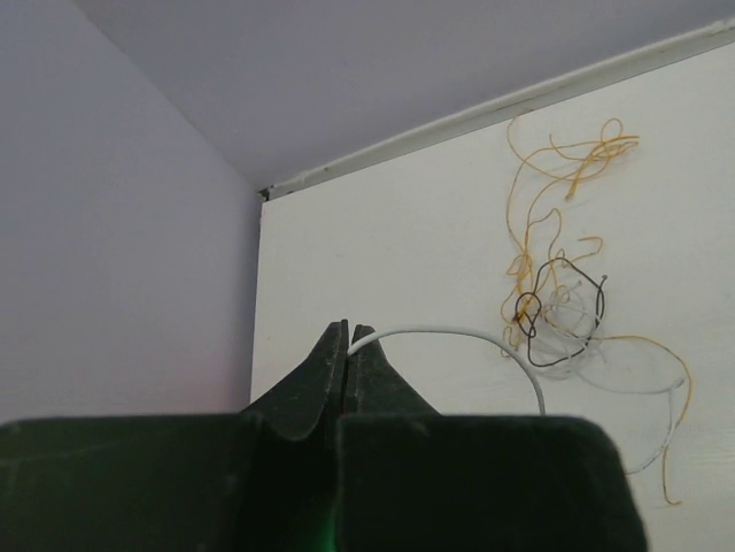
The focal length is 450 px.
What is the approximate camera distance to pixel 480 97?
58.4 centimetres

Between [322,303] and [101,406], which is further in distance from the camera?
[322,303]

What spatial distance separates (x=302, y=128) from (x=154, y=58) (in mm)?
189

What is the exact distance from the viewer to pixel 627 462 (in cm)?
35.2

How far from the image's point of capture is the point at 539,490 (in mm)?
31

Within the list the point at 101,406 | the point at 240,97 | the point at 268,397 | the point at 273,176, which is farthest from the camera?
the point at 273,176

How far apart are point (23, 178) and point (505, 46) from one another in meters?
0.504

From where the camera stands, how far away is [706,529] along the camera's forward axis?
317 millimetres

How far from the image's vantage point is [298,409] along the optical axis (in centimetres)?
7.9

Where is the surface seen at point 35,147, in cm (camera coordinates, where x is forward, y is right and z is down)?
(36.1, -27.3, -10.9)

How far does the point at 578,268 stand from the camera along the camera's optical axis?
438 mm

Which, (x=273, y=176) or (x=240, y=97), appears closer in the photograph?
(x=240, y=97)

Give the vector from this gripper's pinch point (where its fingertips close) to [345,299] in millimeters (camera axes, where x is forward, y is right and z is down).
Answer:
(377, -24, 4)

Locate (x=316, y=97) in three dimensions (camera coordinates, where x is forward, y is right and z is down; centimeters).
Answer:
(56.5, -6.9, -23.3)

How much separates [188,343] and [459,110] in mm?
446

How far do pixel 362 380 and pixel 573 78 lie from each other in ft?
1.935

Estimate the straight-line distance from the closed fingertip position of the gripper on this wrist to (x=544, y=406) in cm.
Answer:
30.2

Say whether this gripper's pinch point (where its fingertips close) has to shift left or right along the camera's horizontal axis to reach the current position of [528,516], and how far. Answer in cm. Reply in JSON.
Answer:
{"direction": "right", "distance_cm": 1.6}

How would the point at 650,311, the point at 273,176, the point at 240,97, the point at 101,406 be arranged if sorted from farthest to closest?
1. the point at 273,176
2. the point at 240,97
3. the point at 650,311
4. the point at 101,406

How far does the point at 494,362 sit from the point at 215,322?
12.49 inches

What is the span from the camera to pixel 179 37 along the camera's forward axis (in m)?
0.484

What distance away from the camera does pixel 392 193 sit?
0.574 m

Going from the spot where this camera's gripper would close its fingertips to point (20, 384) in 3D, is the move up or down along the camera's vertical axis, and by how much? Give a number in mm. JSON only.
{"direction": "down", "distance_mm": 54}

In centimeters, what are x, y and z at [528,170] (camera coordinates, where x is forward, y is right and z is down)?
(51.1, 18.0, -12.7)

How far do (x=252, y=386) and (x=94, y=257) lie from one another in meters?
0.219

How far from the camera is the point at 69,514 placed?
0.098ft
